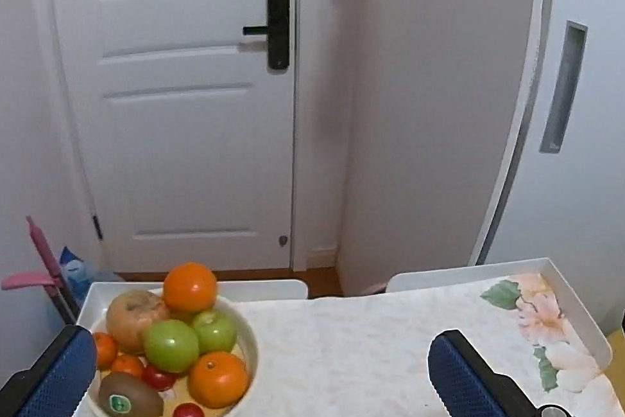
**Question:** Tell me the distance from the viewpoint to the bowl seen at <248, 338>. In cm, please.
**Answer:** 41.6 centimeters

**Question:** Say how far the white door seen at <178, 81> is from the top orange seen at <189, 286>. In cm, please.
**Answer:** 90.9 centimeters

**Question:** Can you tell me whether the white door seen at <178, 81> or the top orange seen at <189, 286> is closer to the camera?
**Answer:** the top orange

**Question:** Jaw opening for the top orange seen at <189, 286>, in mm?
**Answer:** 63 millimeters

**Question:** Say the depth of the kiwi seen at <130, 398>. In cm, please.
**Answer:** 32.2 centimeters

